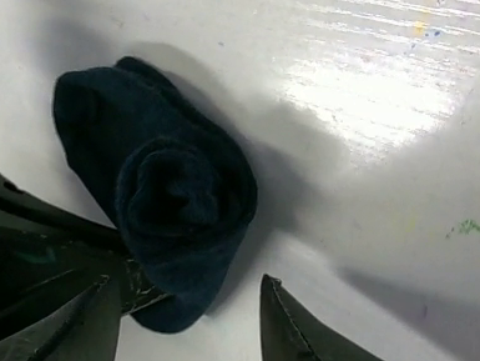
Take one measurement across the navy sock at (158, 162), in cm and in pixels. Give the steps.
Physical size: about 9.2 cm
Opposite edges: (116, 64), (215, 296)
Size in the image = sqrt((215 - 116)^2 + (296 - 64)^2) = 252 px
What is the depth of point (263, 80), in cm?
15.2
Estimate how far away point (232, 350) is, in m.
0.213
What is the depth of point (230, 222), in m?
0.163
